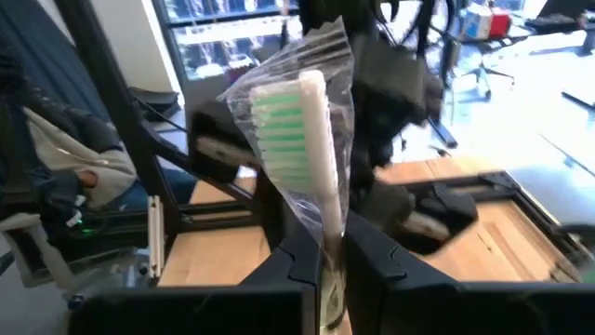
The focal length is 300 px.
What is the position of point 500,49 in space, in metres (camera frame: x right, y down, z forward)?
(2.143, -1.273, 3.233)

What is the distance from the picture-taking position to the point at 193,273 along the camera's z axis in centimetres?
56.6

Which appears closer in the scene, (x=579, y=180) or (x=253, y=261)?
(x=253, y=261)

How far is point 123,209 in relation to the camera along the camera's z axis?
0.70m

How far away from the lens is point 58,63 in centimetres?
225.2

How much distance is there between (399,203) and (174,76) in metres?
3.77

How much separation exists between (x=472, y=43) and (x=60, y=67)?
298.1 cm

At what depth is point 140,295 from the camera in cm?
3.5

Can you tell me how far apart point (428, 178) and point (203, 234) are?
531mm

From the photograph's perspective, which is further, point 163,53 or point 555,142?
point 163,53

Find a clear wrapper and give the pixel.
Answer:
(302, 140)

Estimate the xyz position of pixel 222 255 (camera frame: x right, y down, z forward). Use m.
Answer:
(-0.159, 0.175, 0.596)

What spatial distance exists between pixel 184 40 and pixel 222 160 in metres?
3.72

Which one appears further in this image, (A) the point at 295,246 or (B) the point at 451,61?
(B) the point at 451,61

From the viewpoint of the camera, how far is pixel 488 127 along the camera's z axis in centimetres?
257.5

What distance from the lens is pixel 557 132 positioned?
2404mm

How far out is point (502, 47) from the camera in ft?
10.29

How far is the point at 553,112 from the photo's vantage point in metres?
2.67
